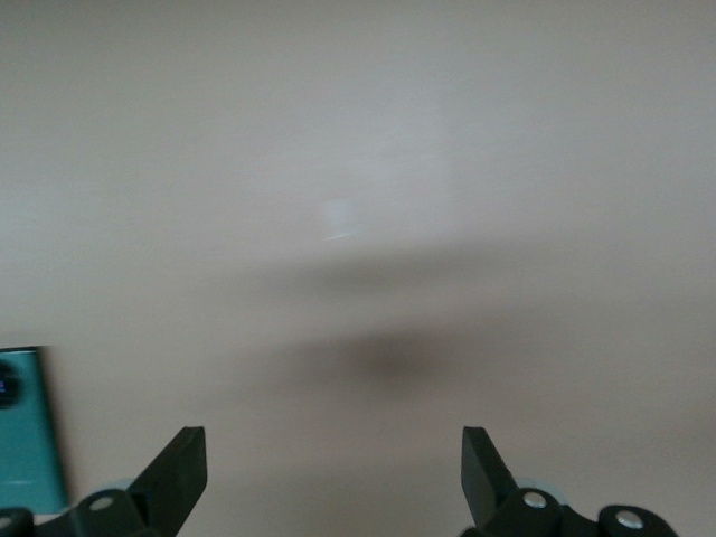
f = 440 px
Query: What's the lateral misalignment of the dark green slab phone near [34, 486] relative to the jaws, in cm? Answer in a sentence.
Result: In the left-right direction, the dark green slab phone near [34, 486] is displaced from the claw by 29cm left.
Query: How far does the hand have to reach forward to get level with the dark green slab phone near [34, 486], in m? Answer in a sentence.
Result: The remaining forward travel before the fingers are even with the dark green slab phone near [34, 486] is 0.22m.
